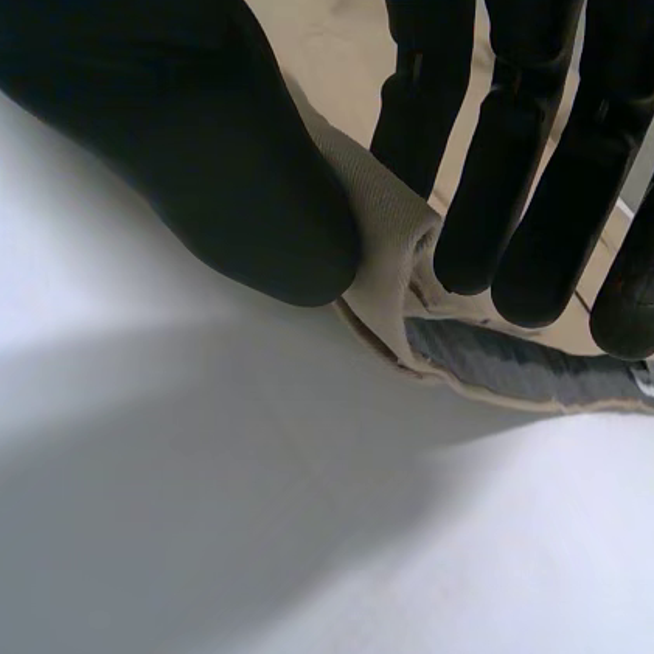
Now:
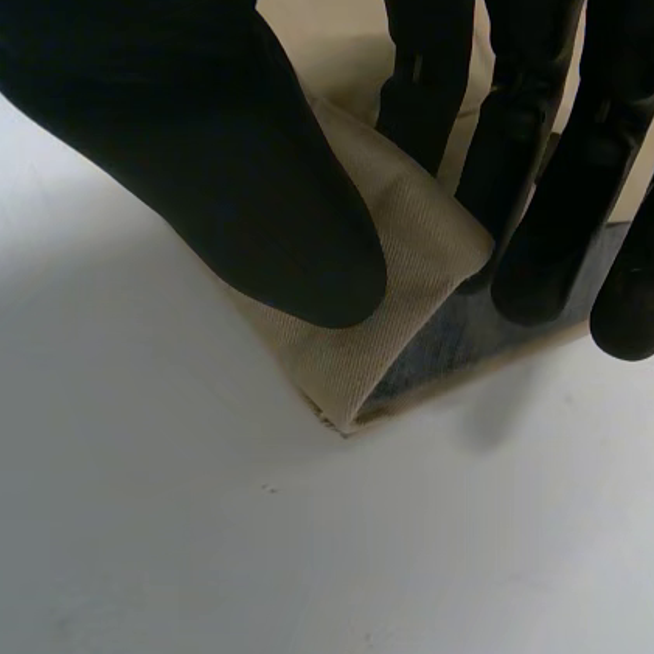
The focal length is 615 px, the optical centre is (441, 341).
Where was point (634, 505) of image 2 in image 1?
out of view
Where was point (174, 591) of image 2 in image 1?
out of view
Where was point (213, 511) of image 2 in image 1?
out of view
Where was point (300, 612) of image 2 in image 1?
out of view
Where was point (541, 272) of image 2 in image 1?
moved
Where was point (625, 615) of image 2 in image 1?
out of view
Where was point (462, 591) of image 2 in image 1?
out of view
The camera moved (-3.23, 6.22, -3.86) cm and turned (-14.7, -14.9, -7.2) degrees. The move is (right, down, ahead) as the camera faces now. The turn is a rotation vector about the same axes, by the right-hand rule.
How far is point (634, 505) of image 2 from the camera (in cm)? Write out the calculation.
Match in image 1: out of view, so can't triangulate
Depth: about 17.2 cm
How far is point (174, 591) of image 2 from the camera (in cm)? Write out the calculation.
Match in image 1: out of view, so can't triangulate
Depth: about 11.9 cm
